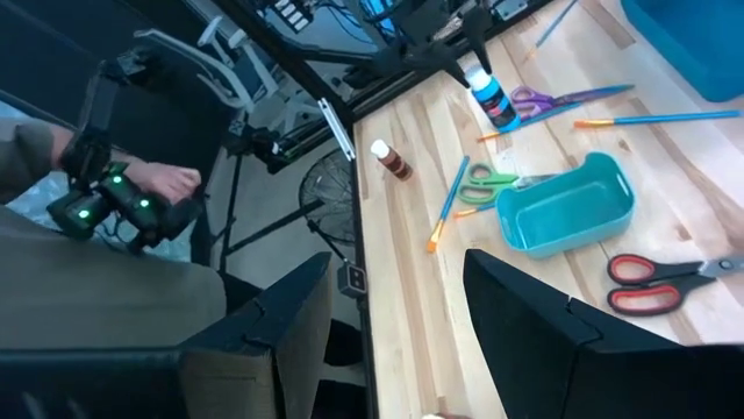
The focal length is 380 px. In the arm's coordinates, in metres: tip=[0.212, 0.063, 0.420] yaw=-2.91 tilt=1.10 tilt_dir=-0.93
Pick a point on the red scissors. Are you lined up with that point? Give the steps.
Red scissors: pixel (655, 290)
Going straight down, the gripper lands at: (636, 405)
Offset right in the image ~ 0.057 m
Offset up in the image ~ 0.110 m
Image right, in the arm's axes = (cos(yaw), sin(yaw)) = (cos(-2.91), sin(-2.91)) = (-0.973, -0.230)
Image up, in the arm's axes = (-sin(yaw), cos(yaw)) = (0.230, -0.973)
Move = offset right * image right + offset up * image up = 0.057 * (-0.973, -0.230) + 0.110 * (0.230, -0.973) = (-0.030, -0.120) m
New position = tip + move = (0.212, 0.063) + (-0.030, -0.120) = (0.182, -0.057) m
Distance to move = sqrt((-0.030)**2 + (-0.120)**2) = 0.124 m
Lined up (within 0.02 m)? 0.124 >= 0.02, so no
